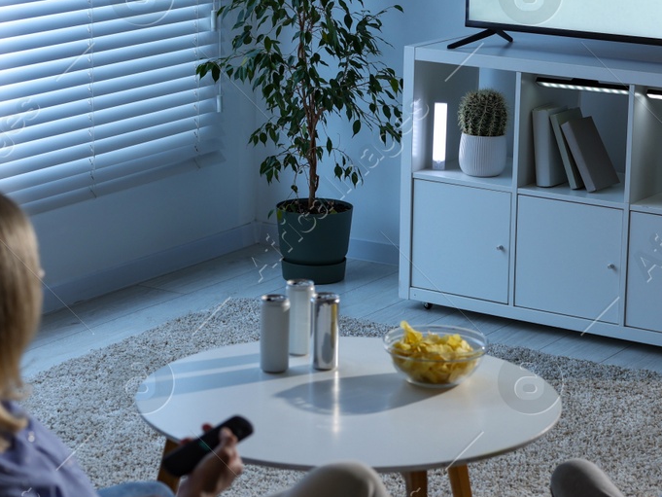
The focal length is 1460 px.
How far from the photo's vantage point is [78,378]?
13.2 feet

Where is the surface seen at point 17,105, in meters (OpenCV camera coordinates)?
(-0.95, -0.43, 4.42)

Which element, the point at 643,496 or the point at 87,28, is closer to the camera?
the point at 643,496

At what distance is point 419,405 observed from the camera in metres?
2.87

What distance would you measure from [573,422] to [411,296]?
109 cm

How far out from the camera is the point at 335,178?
526cm

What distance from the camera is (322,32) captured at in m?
4.70

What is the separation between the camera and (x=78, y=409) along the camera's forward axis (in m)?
3.78

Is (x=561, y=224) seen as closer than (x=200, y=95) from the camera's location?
Yes

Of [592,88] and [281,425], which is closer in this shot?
[281,425]

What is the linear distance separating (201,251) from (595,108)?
59.4 inches

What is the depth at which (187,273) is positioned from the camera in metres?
5.08

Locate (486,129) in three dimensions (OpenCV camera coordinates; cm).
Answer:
(48, -37, 451)

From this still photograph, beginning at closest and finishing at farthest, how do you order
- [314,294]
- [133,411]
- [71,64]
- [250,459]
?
[250,459]
[314,294]
[133,411]
[71,64]

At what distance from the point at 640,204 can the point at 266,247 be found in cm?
168

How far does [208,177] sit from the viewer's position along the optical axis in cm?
525

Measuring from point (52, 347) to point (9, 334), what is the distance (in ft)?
9.54

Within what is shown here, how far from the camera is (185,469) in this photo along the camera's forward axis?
1.87 m

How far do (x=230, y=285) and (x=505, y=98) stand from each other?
112cm

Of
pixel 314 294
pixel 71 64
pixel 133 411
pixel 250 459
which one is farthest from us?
pixel 71 64

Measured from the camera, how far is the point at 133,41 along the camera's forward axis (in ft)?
15.7

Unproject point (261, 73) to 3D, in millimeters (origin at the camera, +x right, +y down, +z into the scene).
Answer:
(-235, -596, 4949)

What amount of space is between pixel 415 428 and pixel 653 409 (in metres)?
1.26
